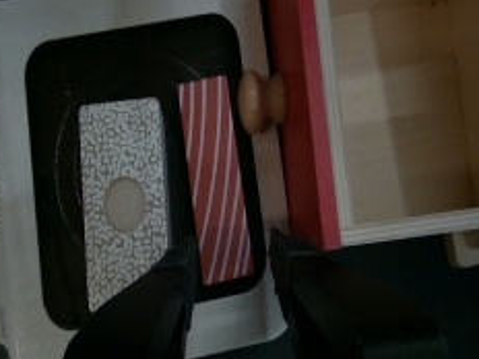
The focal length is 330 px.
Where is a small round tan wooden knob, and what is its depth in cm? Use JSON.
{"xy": [261, 98], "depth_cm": 15.9}
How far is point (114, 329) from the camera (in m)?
0.08
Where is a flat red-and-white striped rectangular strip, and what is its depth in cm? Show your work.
Pixel: (215, 180)
Edges: (191, 184), (240, 177)
Size in the image = √((240 - 191)² + (184 - 177)²) = 49 px
Real size ≈ 2.5 cm
Depth = focal length · real size / size in the image = 330 · 2.5 / 49 = 16.8 cm
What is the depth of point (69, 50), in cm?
18.1
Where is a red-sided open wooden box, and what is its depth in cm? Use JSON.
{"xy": [387, 104], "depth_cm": 20.1}
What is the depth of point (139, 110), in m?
0.16
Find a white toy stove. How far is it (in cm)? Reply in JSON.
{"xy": [25, 197], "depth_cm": 16.8}
